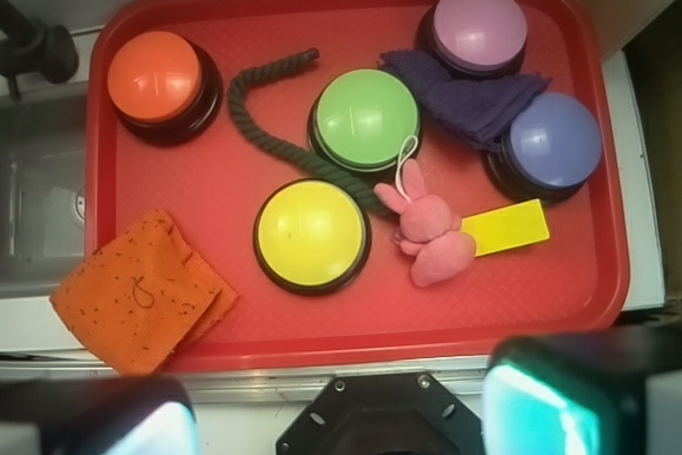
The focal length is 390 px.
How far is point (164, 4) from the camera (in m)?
0.295
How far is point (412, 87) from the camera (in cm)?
27.8
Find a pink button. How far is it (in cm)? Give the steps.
Pixel: (479, 25)
Edge pixels: (430, 30), (527, 30)
Span in pixels = 527 − 430 = 97 px
Real span ≈ 7.1 cm
Distance from the camera = focal length × real span / span in pixels = 390 × 7.1 / 97 = 28.5 cm
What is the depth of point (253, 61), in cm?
30.7
